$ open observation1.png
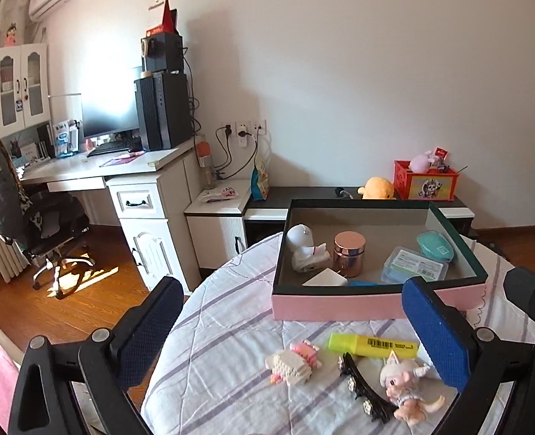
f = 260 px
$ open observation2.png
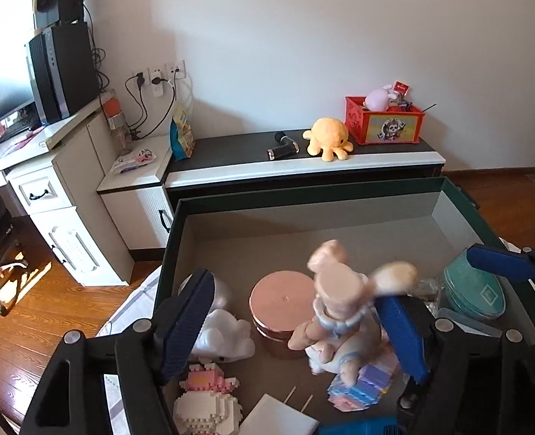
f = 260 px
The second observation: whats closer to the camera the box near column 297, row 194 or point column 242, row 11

Pretty sure it's the box near column 297, row 194.

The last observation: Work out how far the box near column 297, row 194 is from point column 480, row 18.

~169.0 centimeters

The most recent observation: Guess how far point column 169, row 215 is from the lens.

I'd estimate 100.7 centimeters.

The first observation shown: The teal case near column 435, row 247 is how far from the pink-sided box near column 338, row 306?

Straight line: 19.6 centimeters.

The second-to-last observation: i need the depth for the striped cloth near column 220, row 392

About 22.8 centimeters.

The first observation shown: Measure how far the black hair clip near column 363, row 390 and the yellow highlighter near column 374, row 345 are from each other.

roughly 5.7 centimeters

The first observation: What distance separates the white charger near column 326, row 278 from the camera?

34.2 centimeters from the camera.

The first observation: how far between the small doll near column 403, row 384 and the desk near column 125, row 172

It's about 118.4 centimeters.

